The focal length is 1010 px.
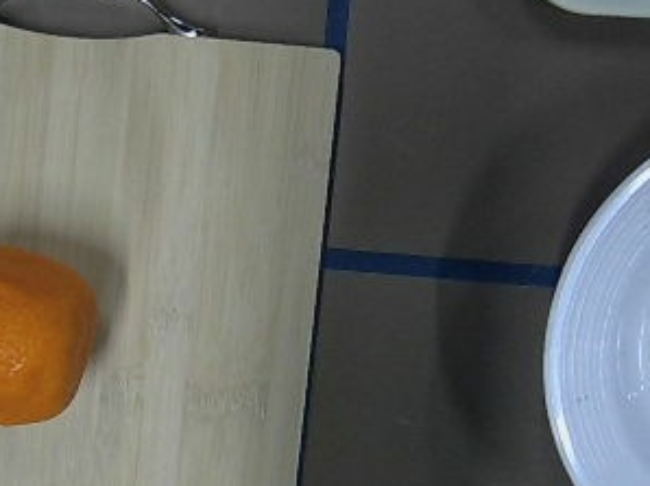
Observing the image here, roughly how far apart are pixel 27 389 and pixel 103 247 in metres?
0.084

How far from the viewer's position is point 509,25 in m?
0.460

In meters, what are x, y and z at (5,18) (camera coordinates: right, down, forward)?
(-0.143, -0.101, 0.440)

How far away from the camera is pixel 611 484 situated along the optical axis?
0.466 metres

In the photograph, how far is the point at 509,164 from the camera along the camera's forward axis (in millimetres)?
469

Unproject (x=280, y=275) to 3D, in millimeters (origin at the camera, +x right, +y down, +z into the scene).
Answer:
(-21, 15, 460)

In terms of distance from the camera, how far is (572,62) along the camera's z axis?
465 millimetres

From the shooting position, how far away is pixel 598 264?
1.480ft

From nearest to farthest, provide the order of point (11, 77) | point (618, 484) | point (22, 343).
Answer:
point (22, 343) < point (11, 77) < point (618, 484)

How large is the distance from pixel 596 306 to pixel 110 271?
21.6 cm

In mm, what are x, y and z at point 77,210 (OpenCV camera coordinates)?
(-112, -15, 448)

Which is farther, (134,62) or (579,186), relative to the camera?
(579,186)

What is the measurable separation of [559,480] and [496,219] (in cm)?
12.8

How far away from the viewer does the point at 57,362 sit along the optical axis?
1.293 feet

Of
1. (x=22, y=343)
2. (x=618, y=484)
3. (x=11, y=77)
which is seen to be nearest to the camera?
(x=22, y=343)

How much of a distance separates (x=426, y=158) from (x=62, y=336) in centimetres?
18.2

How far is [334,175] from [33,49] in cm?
14.7

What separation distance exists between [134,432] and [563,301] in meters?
0.201

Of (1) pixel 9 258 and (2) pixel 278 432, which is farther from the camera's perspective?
(2) pixel 278 432

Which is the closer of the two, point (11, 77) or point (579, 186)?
point (11, 77)

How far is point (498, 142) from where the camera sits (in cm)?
46.7

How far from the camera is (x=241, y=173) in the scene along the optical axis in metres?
0.453

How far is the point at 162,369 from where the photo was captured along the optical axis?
1.510 feet
